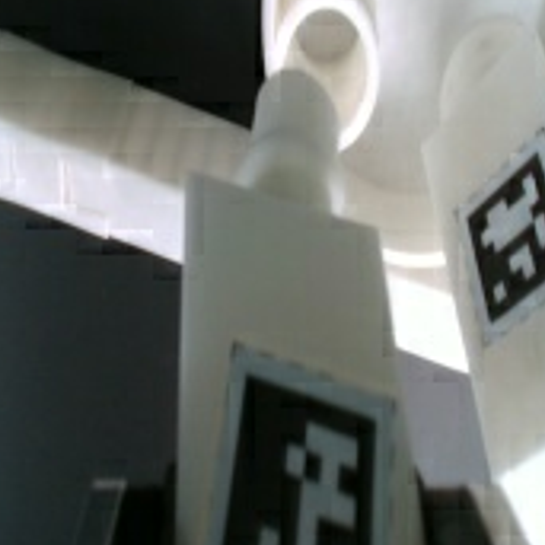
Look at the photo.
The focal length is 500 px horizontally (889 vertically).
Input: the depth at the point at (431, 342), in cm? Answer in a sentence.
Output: Relative to the camera, the point at (431, 342) sits at a depth of 19.4cm.
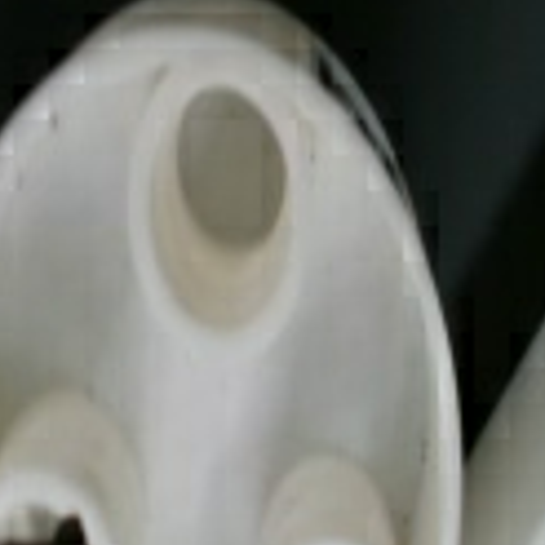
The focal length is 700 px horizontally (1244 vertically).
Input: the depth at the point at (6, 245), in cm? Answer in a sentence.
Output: Relative to the camera, the point at (6, 245) sits at a depth of 14.8cm.
